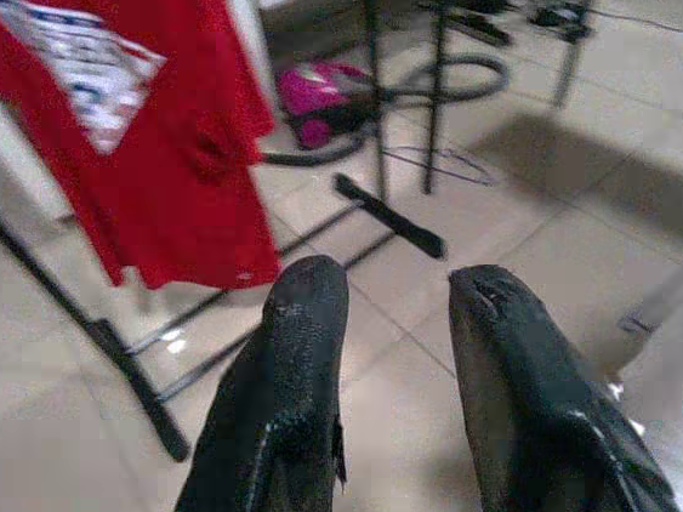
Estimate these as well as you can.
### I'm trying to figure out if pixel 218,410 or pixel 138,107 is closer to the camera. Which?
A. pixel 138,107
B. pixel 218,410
B

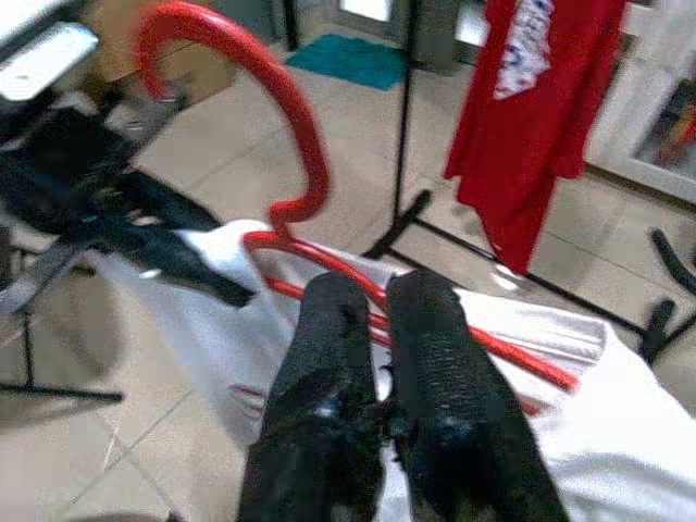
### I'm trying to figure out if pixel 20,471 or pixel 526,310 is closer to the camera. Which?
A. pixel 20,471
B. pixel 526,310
B

